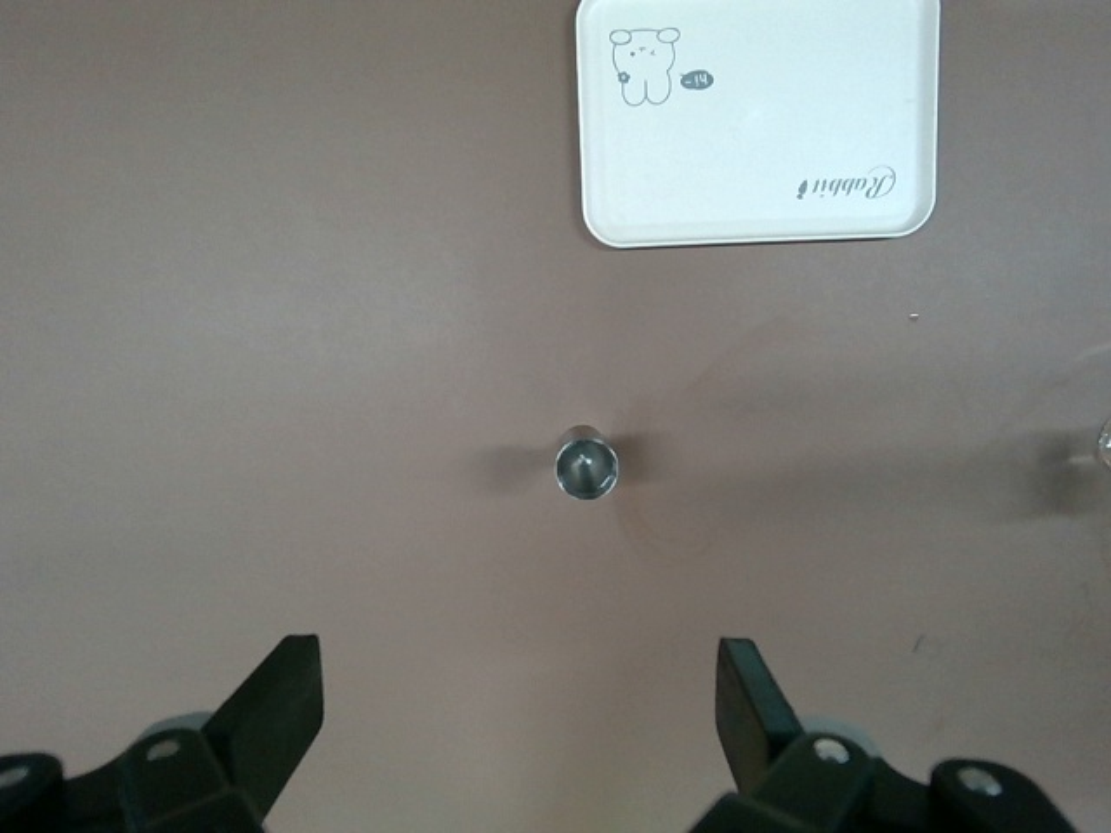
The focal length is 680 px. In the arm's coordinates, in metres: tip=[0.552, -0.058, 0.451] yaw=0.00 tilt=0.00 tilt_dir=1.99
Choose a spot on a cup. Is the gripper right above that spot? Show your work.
Cup: pixel (585, 469)
Spot straight below the gripper: (551, 449)
Offset right in the image: about 0.028 m
Offset up in the image: about -0.002 m
Image right, in the arm's axes = (cos(yaw), sin(yaw)) = (cos(0.00), sin(0.00)) = (1.000, 0.000)
Image up, in the arm's axes = (-sin(yaw), cos(yaw)) = (0.000, 1.000)
Move = offset right * image right + offset up * image up = 0.028 * (1.000, 0.000) + (-0.002) * (0.000, 1.000) = (0.028, -0.002) m
New position = tip + move = (0.552, -0.058) + (0.028, -0.002) = (0.580, -0.060) m
Length of the move = sqrt(0.028^2 + (-0.002)^2) = 0.028 m
Lined up (within 0.02 m)? 0.028 >= 0.02, so no
